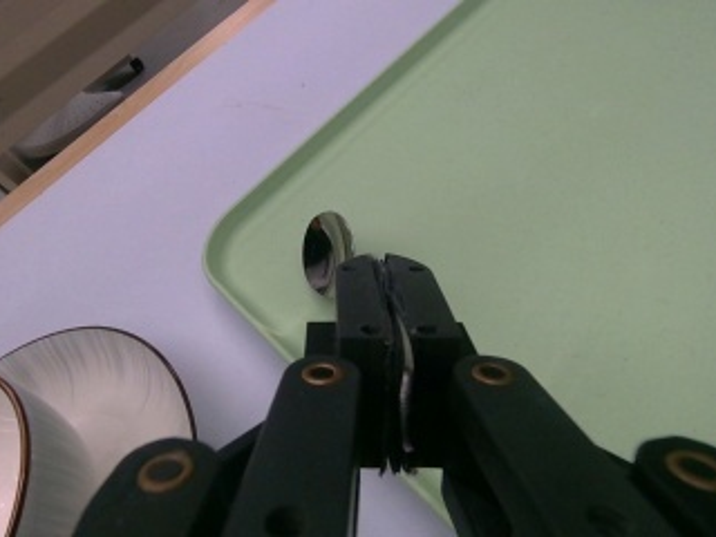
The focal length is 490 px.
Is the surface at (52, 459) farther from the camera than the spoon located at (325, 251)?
Nope.
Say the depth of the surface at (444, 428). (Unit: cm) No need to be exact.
8
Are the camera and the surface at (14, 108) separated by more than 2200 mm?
Nope.
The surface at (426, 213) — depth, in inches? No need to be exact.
9
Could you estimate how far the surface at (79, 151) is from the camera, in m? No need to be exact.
0.44
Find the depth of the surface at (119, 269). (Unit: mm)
283
